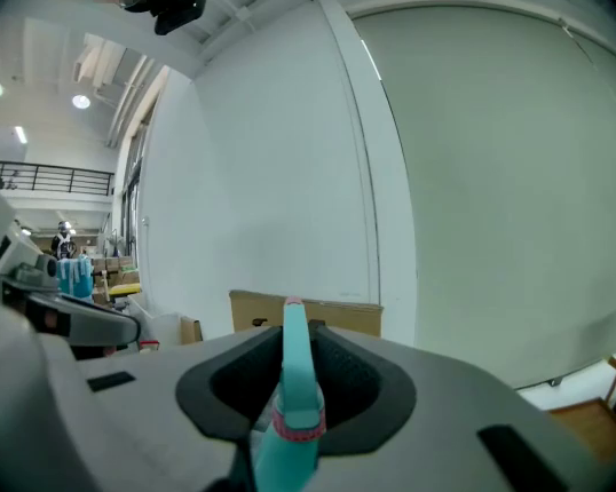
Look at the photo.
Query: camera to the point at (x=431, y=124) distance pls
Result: Approximately 467 mm
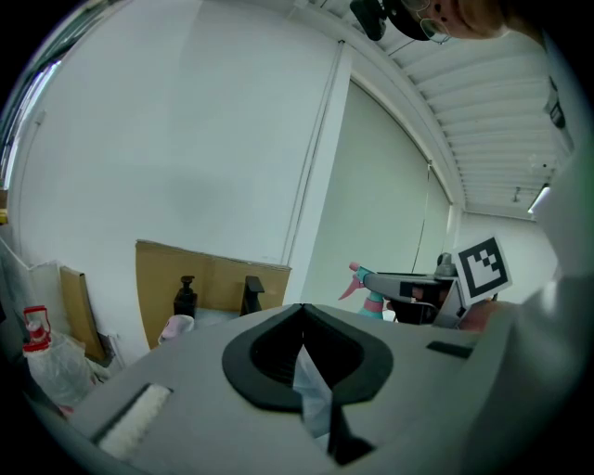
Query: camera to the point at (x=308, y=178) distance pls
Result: Approximately 572 mm
